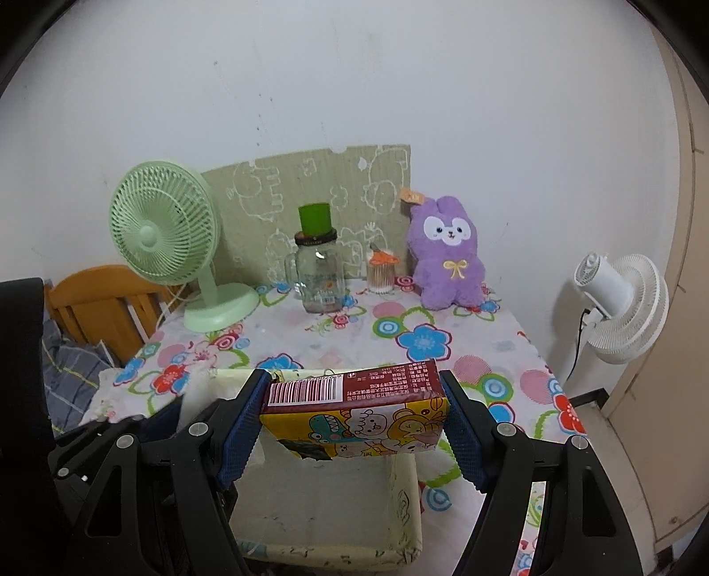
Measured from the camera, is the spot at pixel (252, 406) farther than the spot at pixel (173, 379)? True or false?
false
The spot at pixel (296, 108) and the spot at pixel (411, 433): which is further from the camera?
the spot at pixel (296, 108)
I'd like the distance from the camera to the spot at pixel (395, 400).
9.2 cm
